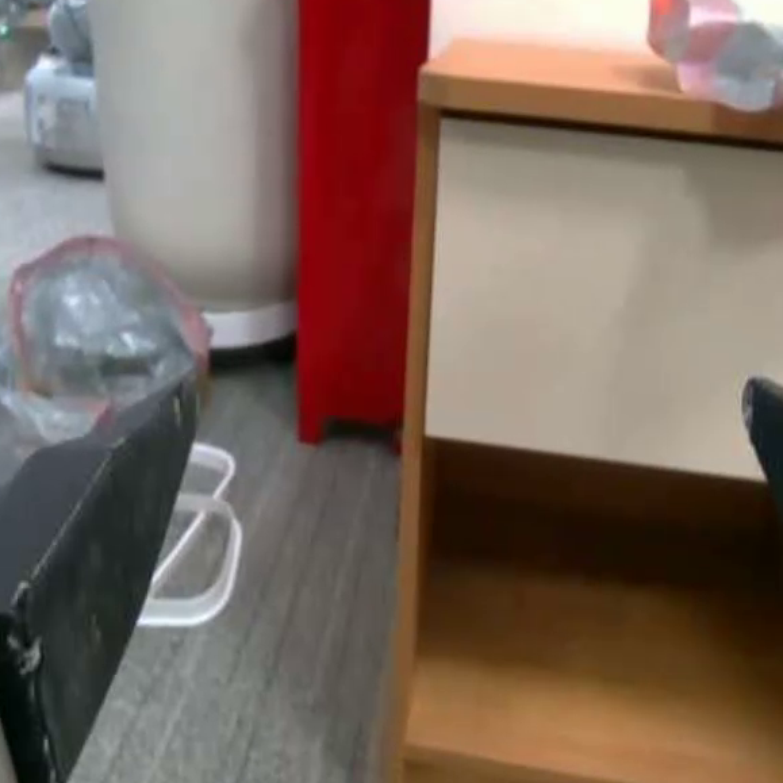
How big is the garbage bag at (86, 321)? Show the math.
Actual size ≈ 26.1 cm
Edges: (11, 321), (203, 321)
Size in the image = 203 − 11 = 192 px
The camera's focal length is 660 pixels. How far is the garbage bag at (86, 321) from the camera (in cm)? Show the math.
Distance from the camera = focal length × actual size ÷ size in the image = 660 × 26.1 ÷ 192 = 89.7 cm
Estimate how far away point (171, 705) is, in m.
0.601
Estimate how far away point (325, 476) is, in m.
0.892
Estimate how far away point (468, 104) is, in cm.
34.0
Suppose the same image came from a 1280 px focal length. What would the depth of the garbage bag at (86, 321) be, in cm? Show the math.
Distance from the camera = focal length × actual size ÷ size in the image = 1280 × 26.1 ÷ 192 = 174.0 cm
